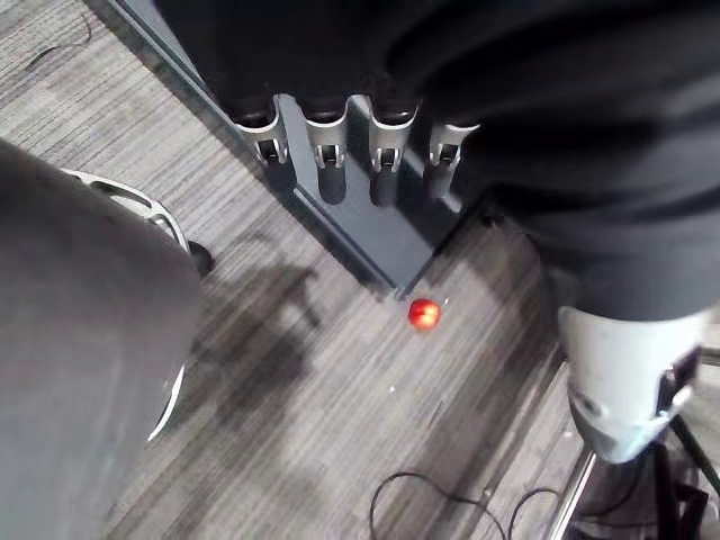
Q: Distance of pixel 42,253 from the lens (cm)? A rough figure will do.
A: roughly 10 cm
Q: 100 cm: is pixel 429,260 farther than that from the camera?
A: no
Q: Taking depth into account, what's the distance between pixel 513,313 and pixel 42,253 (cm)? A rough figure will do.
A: roughly 88 cm
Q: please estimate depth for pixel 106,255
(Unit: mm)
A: roughly 129 mm
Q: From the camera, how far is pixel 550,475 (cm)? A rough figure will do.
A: roughly 88 cm
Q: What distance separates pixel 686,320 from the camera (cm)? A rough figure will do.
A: roughly 8 cm
